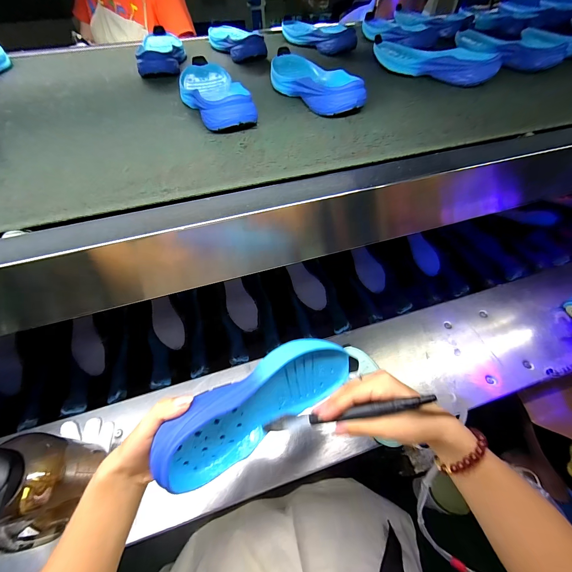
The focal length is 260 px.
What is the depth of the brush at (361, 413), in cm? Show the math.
Edges: (264, 425), (436, 400)
Real size across the view: about 18.2 cm
Size in the image = sqrt((436 - 264)^2 + (425 - 400)^2) = 174 px
Distance from the camera = focal length * real size / size in the image = 260 * 18.2 / 174 = 27.2 cm
